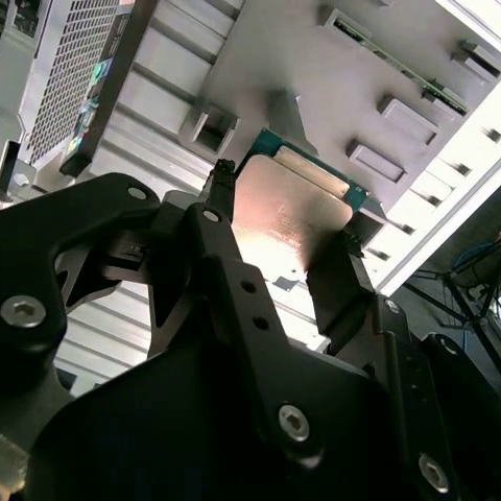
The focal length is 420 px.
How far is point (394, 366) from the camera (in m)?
0.089
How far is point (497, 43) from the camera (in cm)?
33.8
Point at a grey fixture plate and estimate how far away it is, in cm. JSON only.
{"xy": [280, 47], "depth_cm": 34.2}
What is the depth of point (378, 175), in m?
0.386
